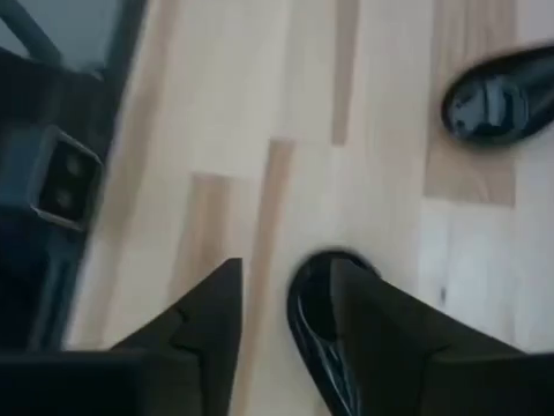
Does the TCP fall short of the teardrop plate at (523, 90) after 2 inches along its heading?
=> yes
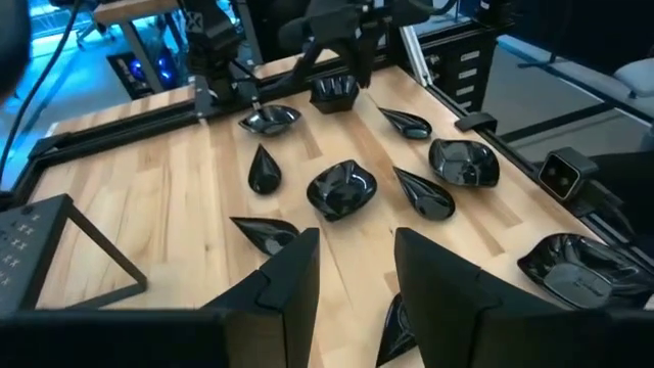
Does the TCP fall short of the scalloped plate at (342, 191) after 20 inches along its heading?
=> no
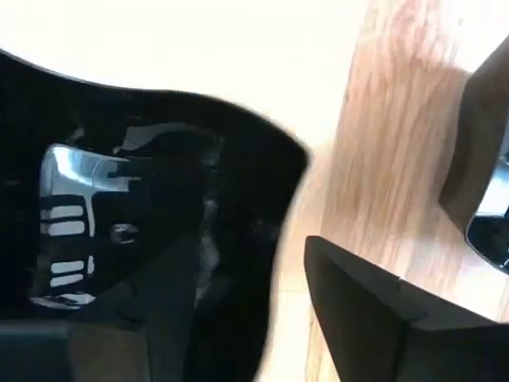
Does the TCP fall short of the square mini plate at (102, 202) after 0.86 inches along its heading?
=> no
